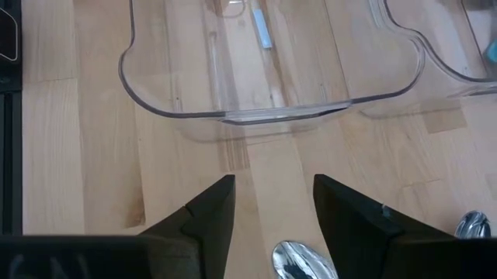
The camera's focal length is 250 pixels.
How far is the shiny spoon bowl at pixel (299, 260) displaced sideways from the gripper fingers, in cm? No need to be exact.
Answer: right by 3 cm
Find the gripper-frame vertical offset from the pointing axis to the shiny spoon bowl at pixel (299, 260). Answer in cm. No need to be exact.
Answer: down by 11 cm
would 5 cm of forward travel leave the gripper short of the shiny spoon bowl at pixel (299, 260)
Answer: yes
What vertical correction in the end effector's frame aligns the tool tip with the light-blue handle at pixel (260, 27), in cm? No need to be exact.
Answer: up by 7 cm
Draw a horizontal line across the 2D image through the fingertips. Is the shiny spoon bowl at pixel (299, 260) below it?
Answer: yes
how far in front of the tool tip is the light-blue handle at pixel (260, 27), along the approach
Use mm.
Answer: 182 mm
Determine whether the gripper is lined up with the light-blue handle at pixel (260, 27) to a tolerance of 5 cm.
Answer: no
